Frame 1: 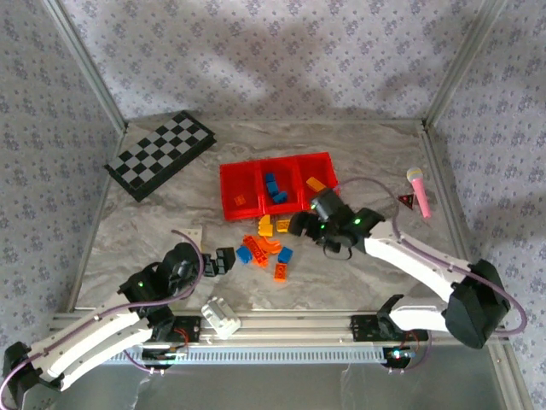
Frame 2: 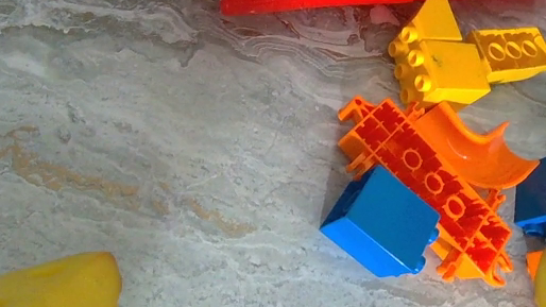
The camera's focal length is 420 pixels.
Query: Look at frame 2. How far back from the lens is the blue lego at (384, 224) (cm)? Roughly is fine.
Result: 18 cm
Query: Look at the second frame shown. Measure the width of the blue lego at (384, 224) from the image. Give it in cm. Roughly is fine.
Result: 5 cm
